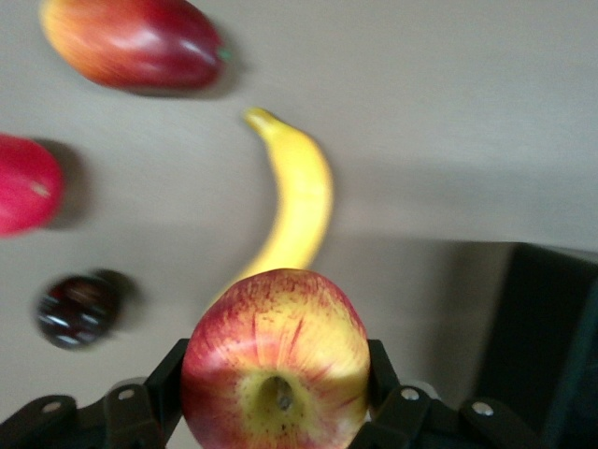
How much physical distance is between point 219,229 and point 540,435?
0.917ft

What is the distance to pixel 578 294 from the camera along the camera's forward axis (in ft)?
0.757

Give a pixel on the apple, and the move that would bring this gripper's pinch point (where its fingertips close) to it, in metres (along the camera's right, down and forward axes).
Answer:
(276,360), offset (0.002, -0.019, -0.046)

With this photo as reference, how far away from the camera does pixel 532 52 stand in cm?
28.3

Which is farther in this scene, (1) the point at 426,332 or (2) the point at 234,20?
(1) the point at 426,332

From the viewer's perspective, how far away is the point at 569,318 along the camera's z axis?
0.773ft

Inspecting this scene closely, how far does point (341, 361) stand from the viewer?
0.394 ft

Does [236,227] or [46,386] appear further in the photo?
[46,386]

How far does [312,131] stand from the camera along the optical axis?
294 millimetres

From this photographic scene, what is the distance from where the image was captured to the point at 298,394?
12.2cm

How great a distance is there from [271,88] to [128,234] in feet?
0.564

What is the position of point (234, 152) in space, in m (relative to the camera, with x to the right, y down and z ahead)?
(-0.056, -0.063, 0.297)

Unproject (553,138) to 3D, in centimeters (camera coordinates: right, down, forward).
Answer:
(20.9, -7.4, 29.8)

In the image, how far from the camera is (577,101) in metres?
0.292

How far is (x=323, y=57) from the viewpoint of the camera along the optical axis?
0.926ft

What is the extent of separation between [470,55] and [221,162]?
0.707 ft

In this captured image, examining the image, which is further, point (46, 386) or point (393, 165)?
point (46, 386)

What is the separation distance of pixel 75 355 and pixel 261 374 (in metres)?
0.298
